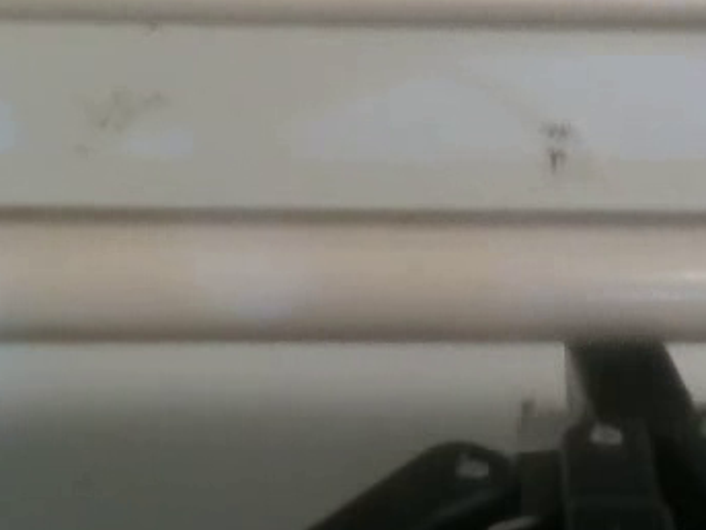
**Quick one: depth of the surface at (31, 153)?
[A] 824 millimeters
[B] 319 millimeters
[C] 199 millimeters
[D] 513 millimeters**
[B] 319 millimeters

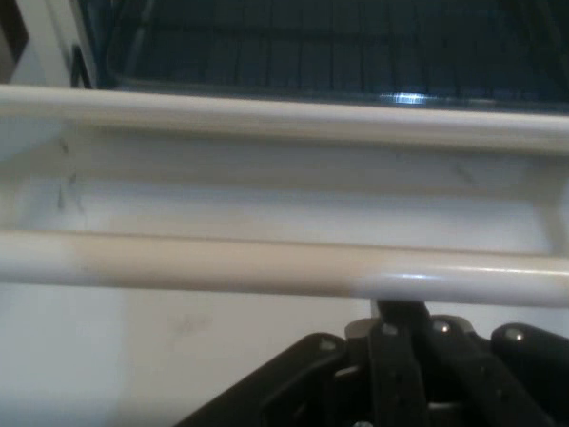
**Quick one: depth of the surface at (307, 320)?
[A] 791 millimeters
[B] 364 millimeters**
[B] 364 millimeters

